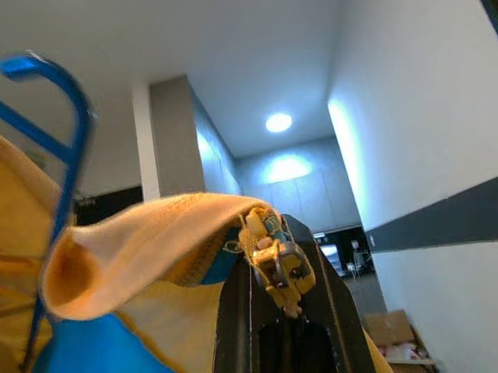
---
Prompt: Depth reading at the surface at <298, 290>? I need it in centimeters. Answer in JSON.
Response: {"estimate_cm": 7.0}

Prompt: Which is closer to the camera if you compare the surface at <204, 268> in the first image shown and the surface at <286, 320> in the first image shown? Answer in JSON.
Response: {"estimate": "surface at <286, 320> in the first image shown"}

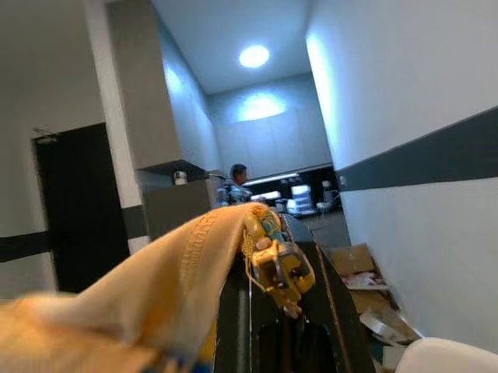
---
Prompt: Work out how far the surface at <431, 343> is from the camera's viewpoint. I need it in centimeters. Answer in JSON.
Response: {"estimate_cm": 66.4}

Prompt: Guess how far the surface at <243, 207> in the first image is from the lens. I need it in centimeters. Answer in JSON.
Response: {"estimate_cm": 8.6}

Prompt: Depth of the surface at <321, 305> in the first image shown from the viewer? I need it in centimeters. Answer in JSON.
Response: {"estimate_cm": 6.9}

